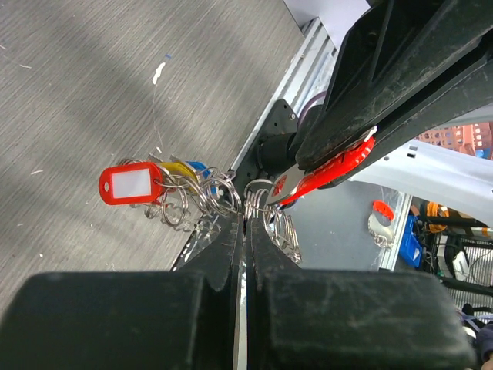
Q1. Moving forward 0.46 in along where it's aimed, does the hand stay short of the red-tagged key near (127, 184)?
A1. yes

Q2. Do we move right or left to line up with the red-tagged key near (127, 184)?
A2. left

